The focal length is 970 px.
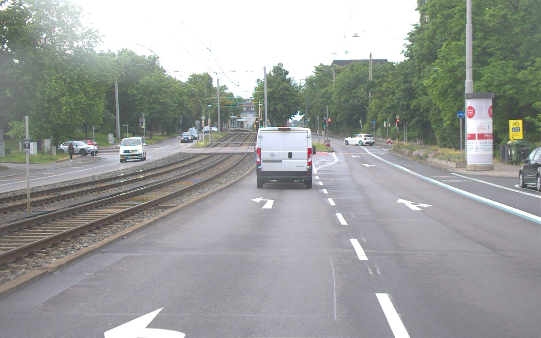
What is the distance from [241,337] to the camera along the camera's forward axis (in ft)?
26.0

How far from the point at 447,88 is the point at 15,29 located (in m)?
29.8

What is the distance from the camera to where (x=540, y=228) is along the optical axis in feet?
62.6

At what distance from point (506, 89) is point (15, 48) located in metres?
31.8

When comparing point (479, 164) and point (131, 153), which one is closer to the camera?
point (479, 164)

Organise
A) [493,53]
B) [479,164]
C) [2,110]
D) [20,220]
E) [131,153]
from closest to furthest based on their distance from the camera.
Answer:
[20,220] < [479,164] < [2,110] < [493,53] < [131,153]

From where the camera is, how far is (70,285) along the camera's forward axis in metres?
10.9

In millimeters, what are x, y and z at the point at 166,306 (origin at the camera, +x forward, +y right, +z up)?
(9455, -997, -1372)

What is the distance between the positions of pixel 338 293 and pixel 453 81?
57.9m

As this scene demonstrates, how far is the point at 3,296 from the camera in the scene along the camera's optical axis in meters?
9.70

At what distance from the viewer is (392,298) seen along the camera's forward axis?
33.2 ft

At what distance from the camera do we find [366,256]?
14.0 m

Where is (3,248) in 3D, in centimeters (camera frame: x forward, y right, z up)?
(1561, -429, -132)

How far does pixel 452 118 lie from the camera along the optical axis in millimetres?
73958

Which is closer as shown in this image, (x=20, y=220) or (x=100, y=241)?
(x=100, y=241)

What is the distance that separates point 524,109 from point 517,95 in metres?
3.80

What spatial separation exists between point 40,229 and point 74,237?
272 cm

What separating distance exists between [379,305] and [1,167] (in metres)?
57.7

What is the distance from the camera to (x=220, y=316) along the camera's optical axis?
8.93m

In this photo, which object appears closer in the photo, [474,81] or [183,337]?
[183,337]

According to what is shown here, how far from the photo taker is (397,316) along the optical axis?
9.01 m

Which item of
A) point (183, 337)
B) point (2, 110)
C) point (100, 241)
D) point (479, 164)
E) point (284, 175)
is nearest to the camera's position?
point (183, 337)

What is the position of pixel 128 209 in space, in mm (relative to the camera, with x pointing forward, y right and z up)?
(24753, -3603, -1113)
